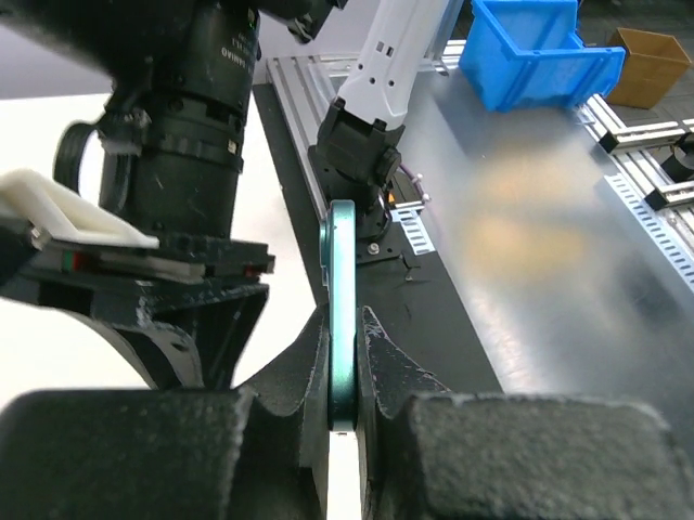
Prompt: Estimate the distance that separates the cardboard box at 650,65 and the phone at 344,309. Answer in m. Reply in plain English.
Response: Roughly 3.00 m in a straight line.

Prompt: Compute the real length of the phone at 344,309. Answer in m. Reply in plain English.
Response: It's about 0.07 m long.

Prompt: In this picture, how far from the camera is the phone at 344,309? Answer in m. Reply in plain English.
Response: Approximately 0.12 m.

